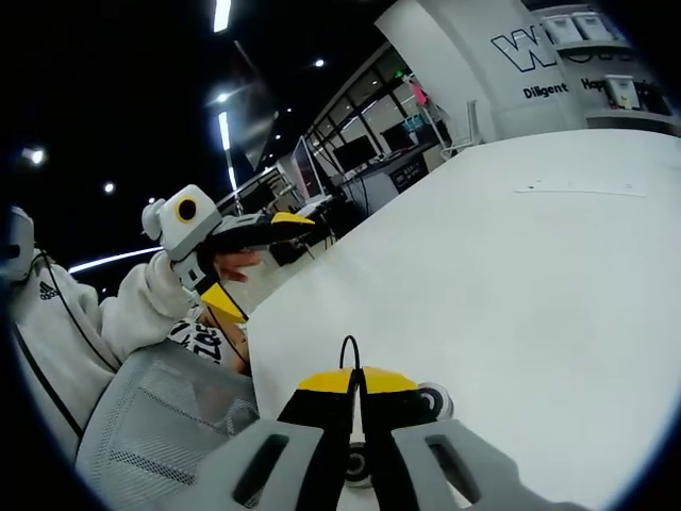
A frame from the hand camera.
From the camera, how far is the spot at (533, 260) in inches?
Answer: 8.0in
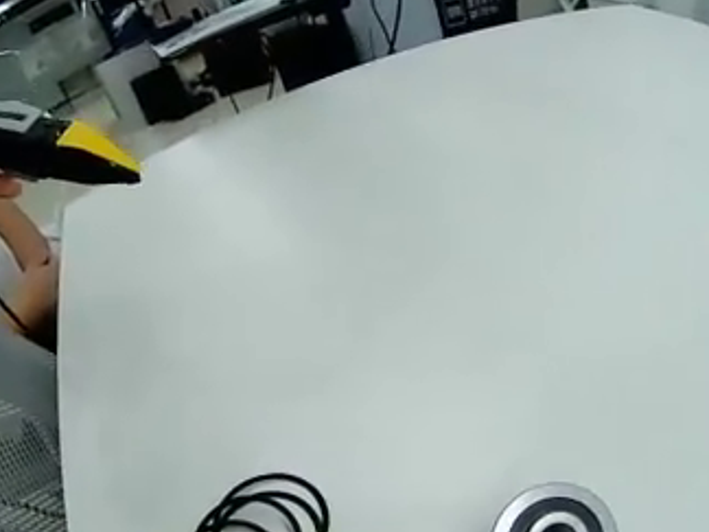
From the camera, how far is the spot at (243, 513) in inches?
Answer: 6.0in
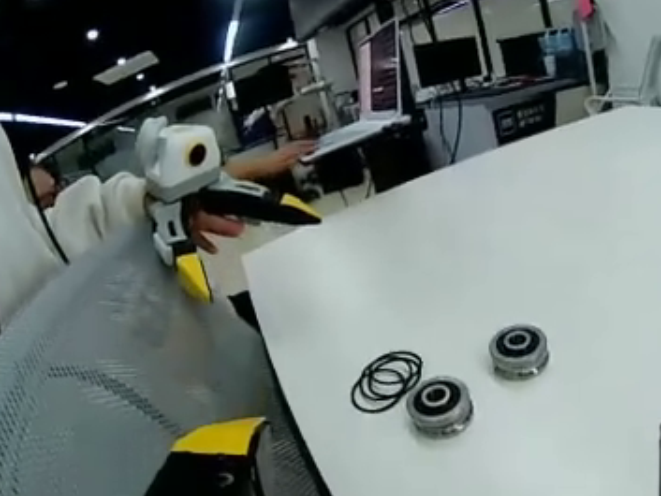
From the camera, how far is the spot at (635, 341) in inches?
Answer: 8.4in
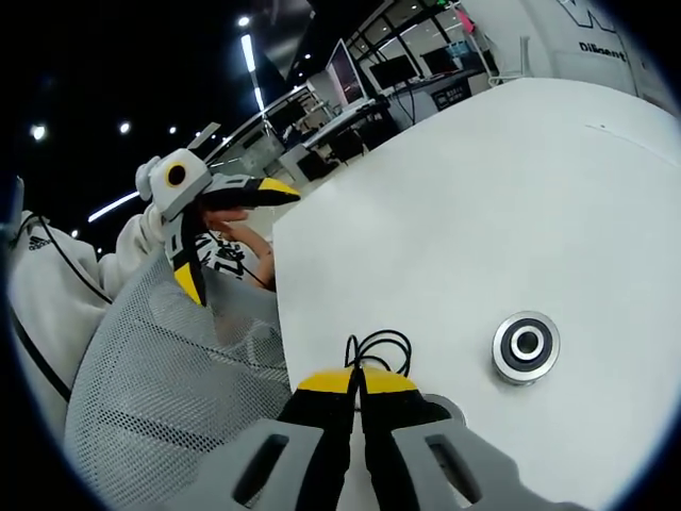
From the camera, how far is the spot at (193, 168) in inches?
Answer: 7.7in
